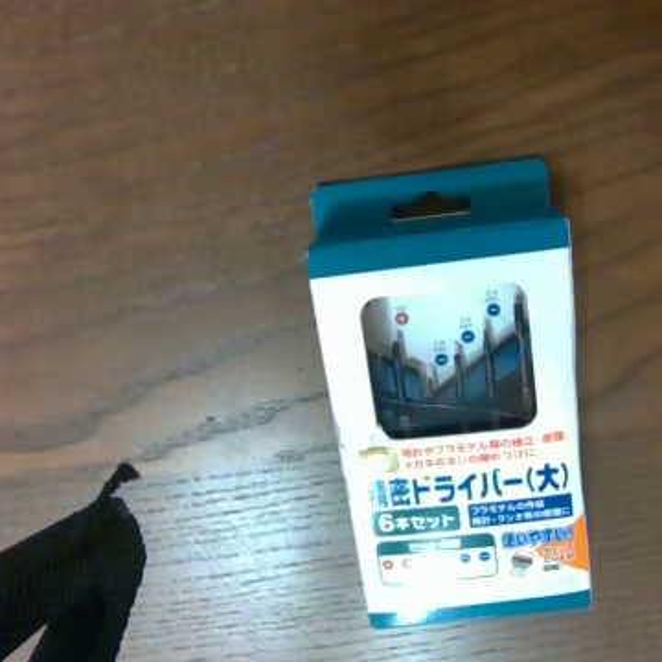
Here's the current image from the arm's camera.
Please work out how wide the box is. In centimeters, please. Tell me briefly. I'd estimate 7.4 centimeters.
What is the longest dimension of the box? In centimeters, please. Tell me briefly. About 14.7 centimeters, I think.
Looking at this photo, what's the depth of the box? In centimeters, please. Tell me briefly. I'd estimate 17.1 centimeters.
